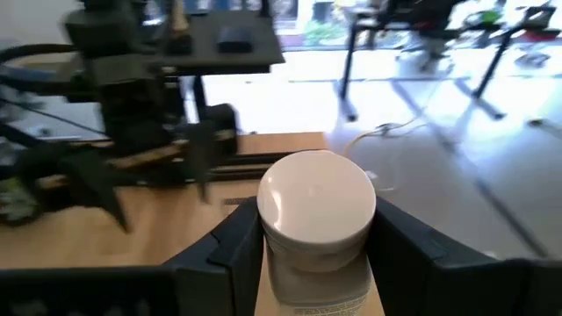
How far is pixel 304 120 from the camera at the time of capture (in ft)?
8.205

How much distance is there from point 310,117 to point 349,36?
74.8cm

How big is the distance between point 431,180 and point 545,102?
78.32 inches

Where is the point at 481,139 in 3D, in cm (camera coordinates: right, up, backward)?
(163.7, 16.4, -237.7)

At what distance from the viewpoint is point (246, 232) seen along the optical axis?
0.077m

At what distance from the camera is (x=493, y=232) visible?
5.502 ft

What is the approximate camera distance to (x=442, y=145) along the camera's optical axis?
7.580 ft

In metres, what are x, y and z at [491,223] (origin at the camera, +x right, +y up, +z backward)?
(1.251, -0.398, -1.728)

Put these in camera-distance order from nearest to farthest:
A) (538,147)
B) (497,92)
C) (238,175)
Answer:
(238,175) < (538,147) < (497,92)

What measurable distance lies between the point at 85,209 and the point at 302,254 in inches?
26.97

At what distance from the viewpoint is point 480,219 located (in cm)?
174.9

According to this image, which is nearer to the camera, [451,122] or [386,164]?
[386,164]

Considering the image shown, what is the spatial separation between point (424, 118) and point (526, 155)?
812 mm

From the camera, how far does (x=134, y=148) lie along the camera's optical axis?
0.815 ft

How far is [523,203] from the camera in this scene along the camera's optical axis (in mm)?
1852

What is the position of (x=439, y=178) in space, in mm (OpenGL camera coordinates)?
(1085, -143, -2019)

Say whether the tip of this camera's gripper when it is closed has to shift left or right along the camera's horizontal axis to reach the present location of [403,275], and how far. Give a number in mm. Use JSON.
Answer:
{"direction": "right", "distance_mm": 19}

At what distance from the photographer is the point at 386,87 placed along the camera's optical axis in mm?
3033

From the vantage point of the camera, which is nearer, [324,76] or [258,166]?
[258,166]

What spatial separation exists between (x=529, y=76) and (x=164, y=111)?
14.378 feet

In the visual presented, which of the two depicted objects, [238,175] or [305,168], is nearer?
[305,168]

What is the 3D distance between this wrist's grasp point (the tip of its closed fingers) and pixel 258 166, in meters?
0.609

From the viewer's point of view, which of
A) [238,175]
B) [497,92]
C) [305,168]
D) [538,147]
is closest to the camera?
[305,168]

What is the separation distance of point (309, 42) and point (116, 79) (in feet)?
12.064

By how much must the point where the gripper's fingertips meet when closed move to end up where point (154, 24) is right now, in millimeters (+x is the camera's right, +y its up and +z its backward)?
(-147, 157, -181)

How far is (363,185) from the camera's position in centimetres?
9.3

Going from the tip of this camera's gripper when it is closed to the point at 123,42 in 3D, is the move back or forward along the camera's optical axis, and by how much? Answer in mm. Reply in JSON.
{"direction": "forward", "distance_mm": 144}
